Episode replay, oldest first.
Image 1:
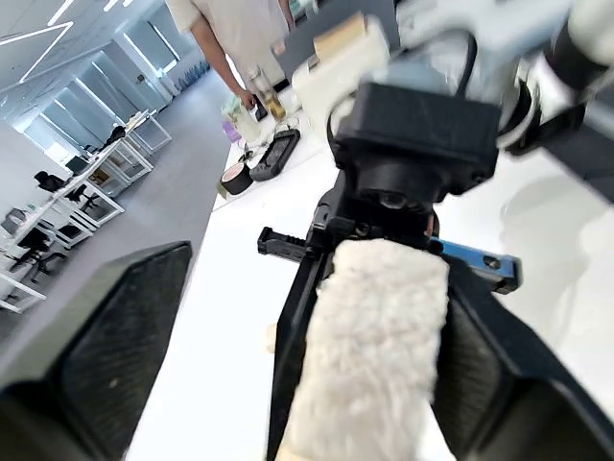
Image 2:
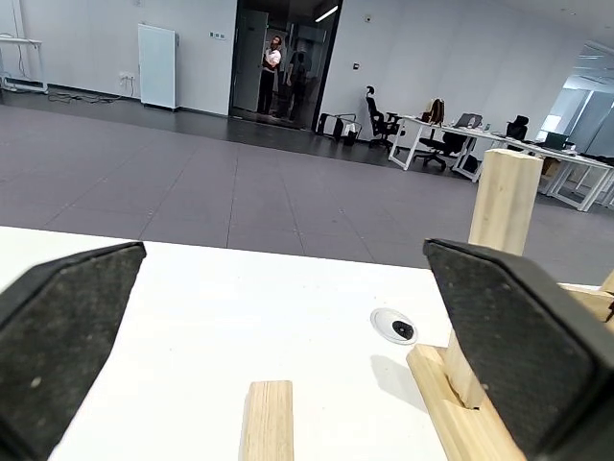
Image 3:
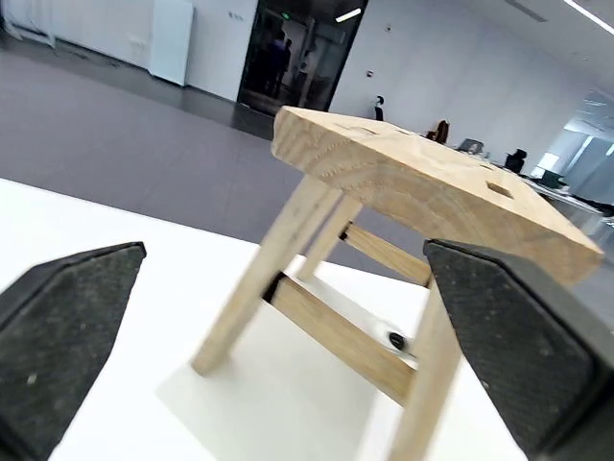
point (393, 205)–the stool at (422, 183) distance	0.017m
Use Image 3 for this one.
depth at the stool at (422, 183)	0.144m
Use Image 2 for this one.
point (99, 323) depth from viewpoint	0.074m
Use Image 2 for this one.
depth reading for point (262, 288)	0.391m
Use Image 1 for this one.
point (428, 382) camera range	0.063m
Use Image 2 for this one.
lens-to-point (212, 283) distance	0.379m
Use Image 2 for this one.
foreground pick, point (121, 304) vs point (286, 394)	point (121, 304)
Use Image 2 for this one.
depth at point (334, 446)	0.234m
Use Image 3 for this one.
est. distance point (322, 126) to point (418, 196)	0.064m
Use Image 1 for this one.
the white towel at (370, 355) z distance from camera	0.064m
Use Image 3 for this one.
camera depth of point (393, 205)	0.154m
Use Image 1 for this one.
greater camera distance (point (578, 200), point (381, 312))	point (578, 200)
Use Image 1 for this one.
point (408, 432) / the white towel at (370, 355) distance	0.017m
